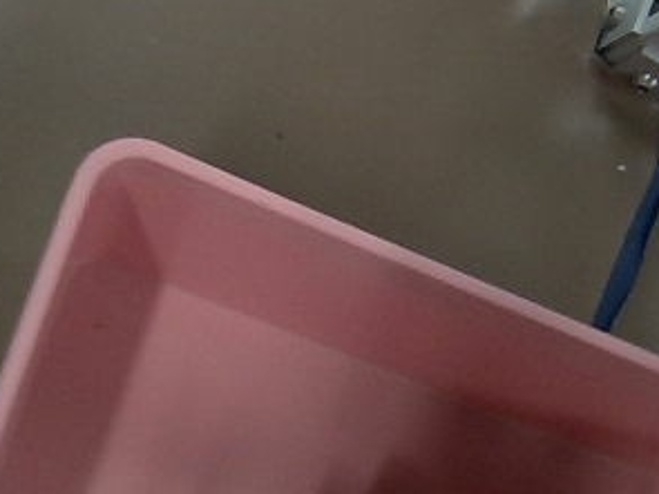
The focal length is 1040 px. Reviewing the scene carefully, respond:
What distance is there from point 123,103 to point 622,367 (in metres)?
0.171

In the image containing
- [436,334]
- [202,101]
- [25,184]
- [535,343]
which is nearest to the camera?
[535,343]

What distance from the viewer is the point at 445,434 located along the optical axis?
1.148ft

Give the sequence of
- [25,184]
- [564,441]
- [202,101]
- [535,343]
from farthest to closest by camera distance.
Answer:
[564,441]
[202,101]
[25,184]
[535,343]

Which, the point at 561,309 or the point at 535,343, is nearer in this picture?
the point at 535,343

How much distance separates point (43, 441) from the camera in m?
0.305

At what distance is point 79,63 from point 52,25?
1.4 cm

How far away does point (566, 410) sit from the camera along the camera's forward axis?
332mm

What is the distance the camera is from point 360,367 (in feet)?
1.126

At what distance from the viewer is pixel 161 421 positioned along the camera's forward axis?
0.318 metres

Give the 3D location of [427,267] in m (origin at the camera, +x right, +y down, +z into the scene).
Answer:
(0.022, 0.005, 0.239)

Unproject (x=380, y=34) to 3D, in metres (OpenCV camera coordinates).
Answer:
(0.018, -0.074, 0.363)

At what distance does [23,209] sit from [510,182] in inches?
6.65

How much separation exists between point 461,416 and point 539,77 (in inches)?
4.97

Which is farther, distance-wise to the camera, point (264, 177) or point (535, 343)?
point (264, 177)

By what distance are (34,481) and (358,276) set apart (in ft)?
0.402

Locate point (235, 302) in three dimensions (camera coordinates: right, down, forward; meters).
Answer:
(-0.030, 0.018, 0.324)

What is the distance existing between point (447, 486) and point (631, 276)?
105 mm

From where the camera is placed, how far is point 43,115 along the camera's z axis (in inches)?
12.58

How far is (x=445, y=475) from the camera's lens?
1.142ft

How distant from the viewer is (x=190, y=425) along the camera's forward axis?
1.053 feet

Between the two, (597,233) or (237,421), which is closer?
(237,421)

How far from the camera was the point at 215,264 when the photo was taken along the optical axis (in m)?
0.291
